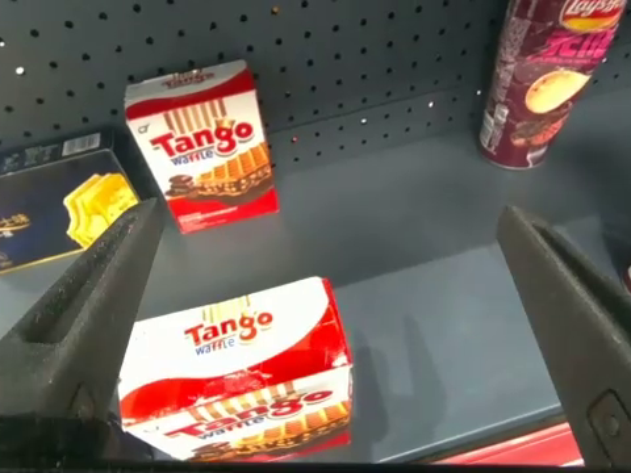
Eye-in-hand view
Is the surface at <542, 34> or is the surface at <195, 359> the farther one from the camera?
Options: the surface at <542, 34> | the surface at <195, 359>
the surface at <542, 34>
Depth to the surface at <481, 356>, please.
Options: 321 mm | 199 mm | 123 mm | 518 mm
321 mm
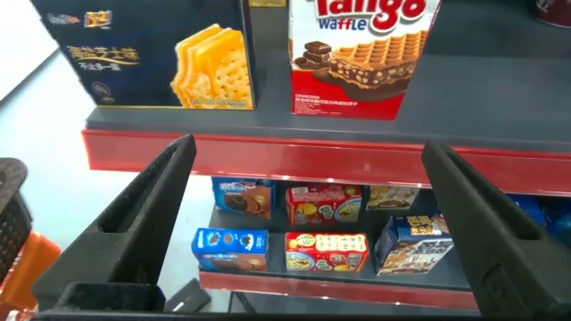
Is the surface at <233, 239> or is the cracker box at pixel <161, 53> the farther one from the camera?
Options: the cracker box at pixel <161, 53> | the surface at <233, 239>
the surface at <233, 239>
Depth to the wafer box at pixel <362, 53>, please.
Options: 220 mm | 432 mm
220 mm
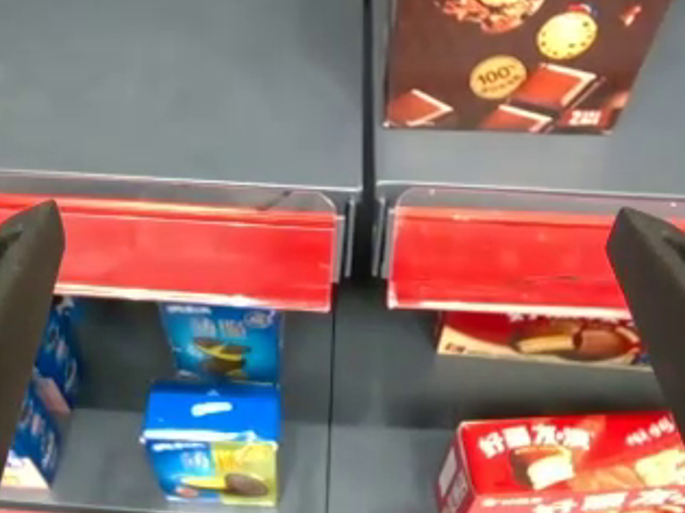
Is the surface at <453, 327> or is the surface at <268, 479> the farther one from the camera?
Options: the surface at <453, 327> | the surface at <268, 479>
the surface at <453, 327>
Depth to the surface at <405, 344>, please.
Options: 1221 mm | 435 mm | 729 mm
729 mm
